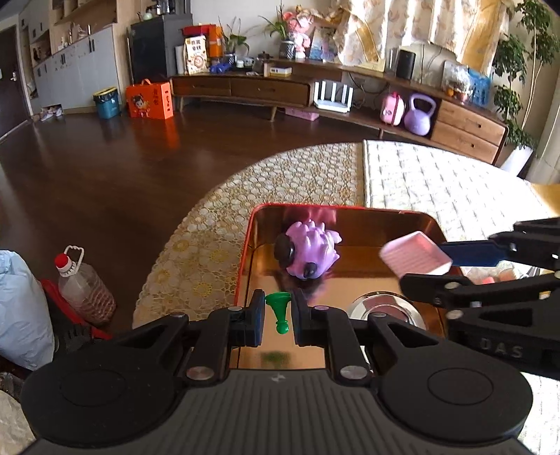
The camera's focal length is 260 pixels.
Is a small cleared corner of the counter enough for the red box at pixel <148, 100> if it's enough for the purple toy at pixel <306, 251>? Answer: no
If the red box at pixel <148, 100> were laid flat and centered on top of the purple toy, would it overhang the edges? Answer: yes
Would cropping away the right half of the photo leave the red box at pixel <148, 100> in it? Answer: yes
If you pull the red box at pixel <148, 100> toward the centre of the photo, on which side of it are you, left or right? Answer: right
